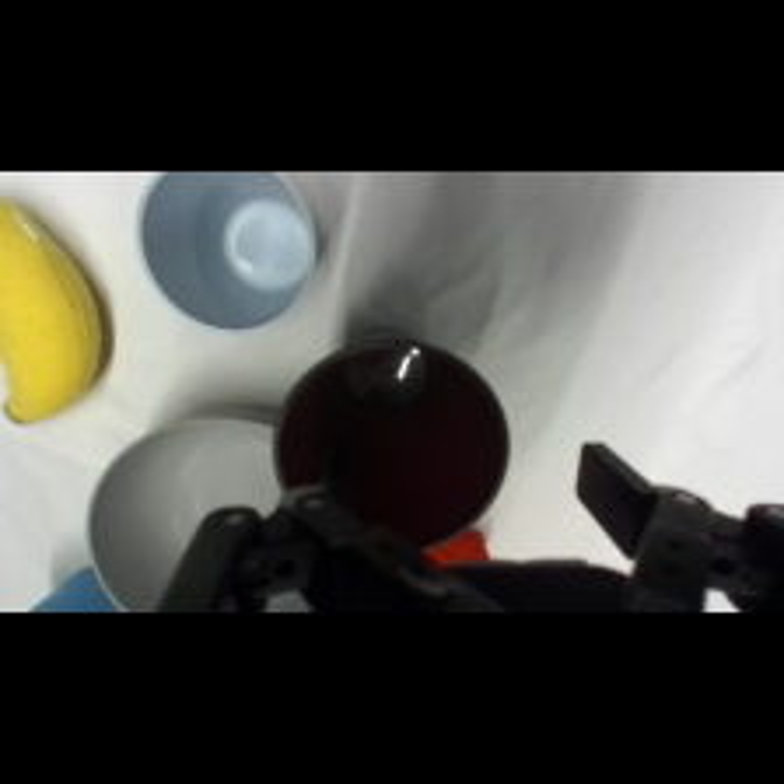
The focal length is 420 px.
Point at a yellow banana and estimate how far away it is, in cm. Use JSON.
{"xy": [50, 323], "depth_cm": 23.7}
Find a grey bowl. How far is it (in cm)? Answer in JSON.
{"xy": [225, 250], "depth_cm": 25.7}
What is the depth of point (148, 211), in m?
0.186
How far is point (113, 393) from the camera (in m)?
0.292
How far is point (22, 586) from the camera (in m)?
0.344
